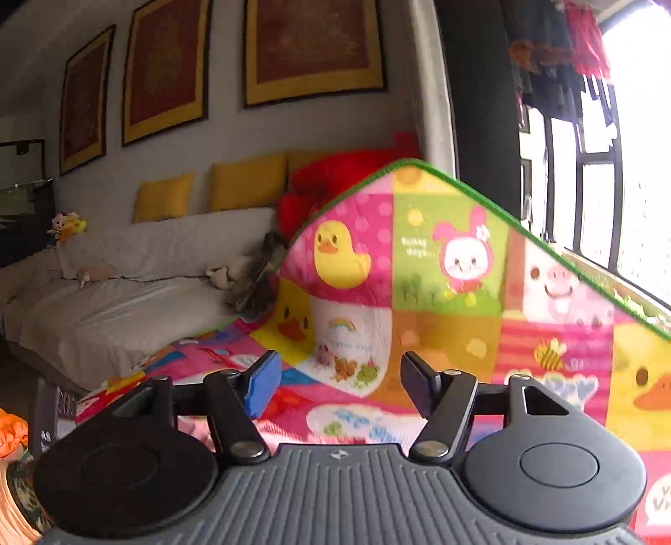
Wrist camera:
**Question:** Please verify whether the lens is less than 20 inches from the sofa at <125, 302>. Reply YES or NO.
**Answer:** NO

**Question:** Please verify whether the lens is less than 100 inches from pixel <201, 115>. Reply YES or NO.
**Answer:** YES

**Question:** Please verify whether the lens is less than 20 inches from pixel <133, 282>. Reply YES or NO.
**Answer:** NO

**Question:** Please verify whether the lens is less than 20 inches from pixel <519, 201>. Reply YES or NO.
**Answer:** NO

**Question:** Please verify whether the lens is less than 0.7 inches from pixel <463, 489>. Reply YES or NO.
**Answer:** NO

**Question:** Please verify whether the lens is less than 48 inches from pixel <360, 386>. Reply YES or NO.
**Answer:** YES

